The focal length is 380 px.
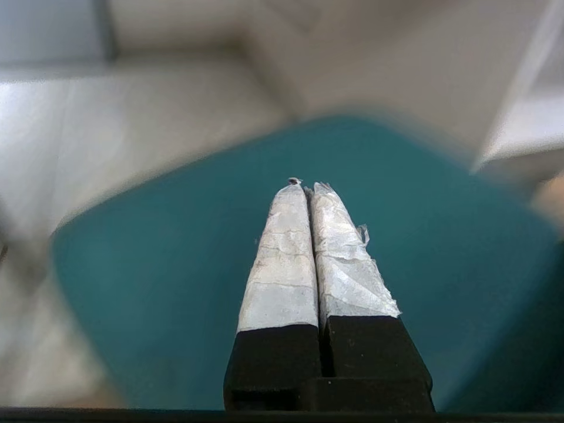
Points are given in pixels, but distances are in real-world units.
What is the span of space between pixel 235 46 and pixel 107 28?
2.236ft

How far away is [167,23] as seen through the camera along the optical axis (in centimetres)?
198.2

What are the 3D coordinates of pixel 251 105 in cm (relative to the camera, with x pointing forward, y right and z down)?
(174.7, -14.2, -49.0)

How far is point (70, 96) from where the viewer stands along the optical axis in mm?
1693

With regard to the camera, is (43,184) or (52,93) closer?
(43,184)

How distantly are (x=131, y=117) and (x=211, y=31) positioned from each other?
2.615 feet

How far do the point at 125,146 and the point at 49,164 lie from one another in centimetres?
27.1

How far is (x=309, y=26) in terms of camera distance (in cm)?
133.8

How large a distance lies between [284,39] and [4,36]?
1320 mm

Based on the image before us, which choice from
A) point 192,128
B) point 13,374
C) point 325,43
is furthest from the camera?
point 192,128

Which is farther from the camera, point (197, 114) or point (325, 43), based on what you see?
point (197, 114)

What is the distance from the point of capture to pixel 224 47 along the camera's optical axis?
2158 mm

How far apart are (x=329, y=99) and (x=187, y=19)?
3.814 feet

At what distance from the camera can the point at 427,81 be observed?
0.838 metres

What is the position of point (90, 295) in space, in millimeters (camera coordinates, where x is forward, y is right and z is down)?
(286, -148, 65)

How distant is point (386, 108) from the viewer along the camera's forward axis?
99.4 centimetres

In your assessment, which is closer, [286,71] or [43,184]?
[43,184]

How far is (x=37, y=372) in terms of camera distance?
2.586 ft

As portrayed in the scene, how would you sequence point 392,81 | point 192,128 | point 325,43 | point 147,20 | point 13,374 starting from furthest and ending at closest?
point 147,20, point 192,128, point 325,43, point 392,81, point 13,374

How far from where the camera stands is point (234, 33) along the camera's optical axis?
212.1 cm

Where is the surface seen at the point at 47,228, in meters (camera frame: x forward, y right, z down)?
(1.103, -0.701, 0.050)

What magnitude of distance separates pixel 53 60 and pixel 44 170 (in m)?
0.872

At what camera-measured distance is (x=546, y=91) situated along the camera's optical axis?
962mm
